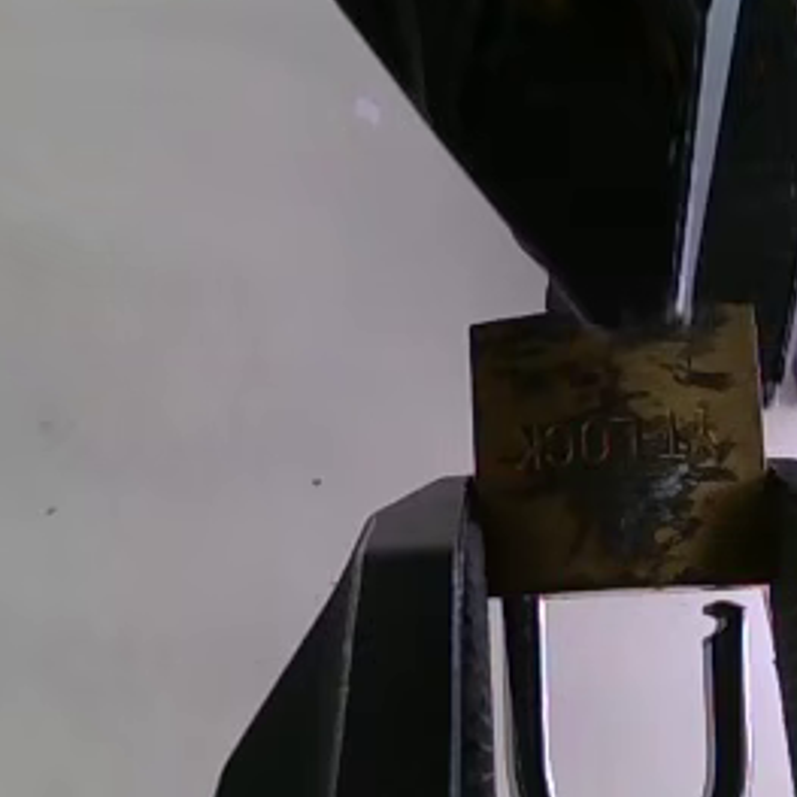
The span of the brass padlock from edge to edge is 0.02 meters.
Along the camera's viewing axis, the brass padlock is 0.10 meters out.
